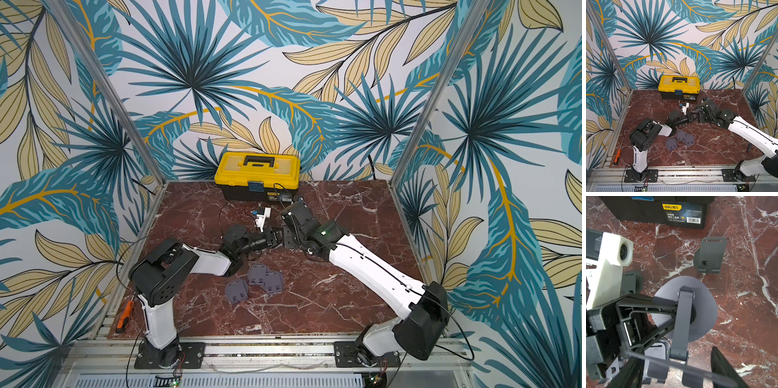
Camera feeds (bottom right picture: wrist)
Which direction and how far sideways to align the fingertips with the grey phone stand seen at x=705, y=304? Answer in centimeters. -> 3.5 cm to the right to line up with the grey phone stand seen at x=705, y=304.
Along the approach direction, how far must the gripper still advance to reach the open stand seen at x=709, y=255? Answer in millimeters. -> 216 mm from the fingertips.
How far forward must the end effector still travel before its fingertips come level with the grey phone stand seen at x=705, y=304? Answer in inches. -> 2.1 in more.
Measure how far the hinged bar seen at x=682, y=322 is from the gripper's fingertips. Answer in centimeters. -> Around 2.8 cm, I'd say.
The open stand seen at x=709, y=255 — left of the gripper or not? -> no
